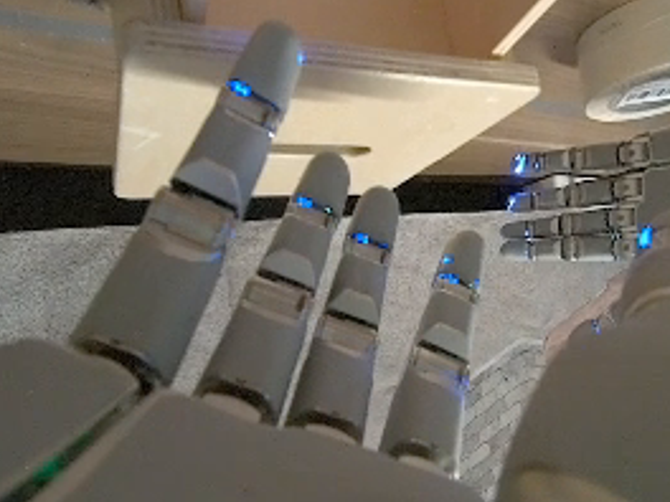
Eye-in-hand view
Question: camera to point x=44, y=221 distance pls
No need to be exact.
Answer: The camera is 55 centimetres from point x=44, y=221.

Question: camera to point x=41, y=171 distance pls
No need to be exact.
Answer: The camera is 56 centimetres from point x=41, y=171.

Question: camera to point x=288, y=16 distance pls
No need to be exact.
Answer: The camera is 22 centimetres from point x=288, y=16.

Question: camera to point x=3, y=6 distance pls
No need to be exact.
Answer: The camera is 34 centimetres from point x=3, y=6.

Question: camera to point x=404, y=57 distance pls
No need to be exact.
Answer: The camera is 20 centimetres from point x=404, y=57.

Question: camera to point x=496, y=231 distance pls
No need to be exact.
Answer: The camera is 74 centimetres from point x=496, y=231.

